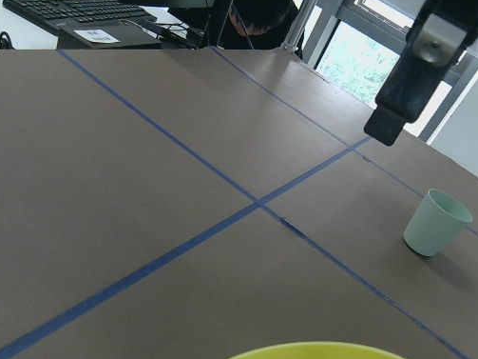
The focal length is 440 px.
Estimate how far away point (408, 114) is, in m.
0.20
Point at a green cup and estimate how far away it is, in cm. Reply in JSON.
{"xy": [441, 216], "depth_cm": 63.5}
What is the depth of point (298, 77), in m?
1.14
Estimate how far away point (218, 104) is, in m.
0.78
